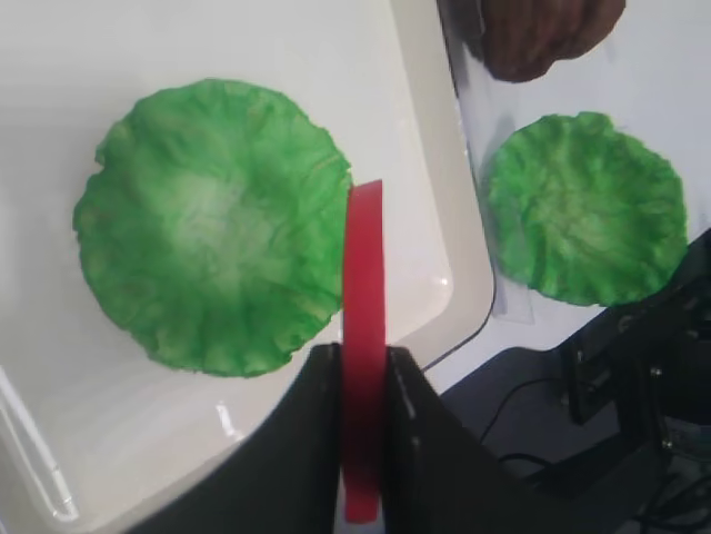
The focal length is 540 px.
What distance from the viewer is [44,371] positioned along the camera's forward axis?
0.20 m

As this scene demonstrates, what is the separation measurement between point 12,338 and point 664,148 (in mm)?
459

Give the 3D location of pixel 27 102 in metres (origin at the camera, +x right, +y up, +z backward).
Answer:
(-0.118, 0.050, -0.196)

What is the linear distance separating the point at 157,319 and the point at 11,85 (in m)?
0.10

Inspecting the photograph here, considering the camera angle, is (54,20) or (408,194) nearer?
(54,20)

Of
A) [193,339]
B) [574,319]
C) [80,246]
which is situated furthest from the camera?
[574,319]

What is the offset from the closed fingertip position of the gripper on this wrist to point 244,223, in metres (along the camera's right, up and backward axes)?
(-0.047, 0.036, -0.101)

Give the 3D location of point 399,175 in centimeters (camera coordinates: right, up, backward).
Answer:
(2.3, 3.6, -29.4)

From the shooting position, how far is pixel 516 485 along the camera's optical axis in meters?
0.07

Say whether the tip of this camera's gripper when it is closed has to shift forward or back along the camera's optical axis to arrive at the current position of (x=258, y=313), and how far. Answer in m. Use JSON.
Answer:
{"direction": "forward", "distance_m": 0.104}

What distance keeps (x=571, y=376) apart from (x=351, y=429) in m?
1.37

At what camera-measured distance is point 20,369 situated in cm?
19.9

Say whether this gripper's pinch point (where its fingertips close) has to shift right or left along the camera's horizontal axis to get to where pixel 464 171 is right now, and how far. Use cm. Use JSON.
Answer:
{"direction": "right", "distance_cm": 5.7}

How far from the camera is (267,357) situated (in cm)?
22.7

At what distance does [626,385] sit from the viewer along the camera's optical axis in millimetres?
447

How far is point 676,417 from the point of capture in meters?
0.44

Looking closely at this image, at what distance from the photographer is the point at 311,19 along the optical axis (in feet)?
0.85

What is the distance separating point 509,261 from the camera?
1.077 ft

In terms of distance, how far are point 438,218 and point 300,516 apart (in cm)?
25.8

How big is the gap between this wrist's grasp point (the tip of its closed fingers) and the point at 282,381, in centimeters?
14.9

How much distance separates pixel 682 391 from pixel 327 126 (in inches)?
13.96

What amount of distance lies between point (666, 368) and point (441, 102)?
303 millimetres

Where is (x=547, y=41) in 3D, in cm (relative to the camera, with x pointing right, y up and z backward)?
(8.7, 9.1, -25.0)

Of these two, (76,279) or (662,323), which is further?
(662,323)

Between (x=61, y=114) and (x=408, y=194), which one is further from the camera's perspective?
(x=408, y=194)

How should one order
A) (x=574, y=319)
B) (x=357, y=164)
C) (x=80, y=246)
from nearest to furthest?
(x=80, y=246) < (x=357, y=164) < (x=574, y=319)

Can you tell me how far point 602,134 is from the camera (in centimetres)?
28.4
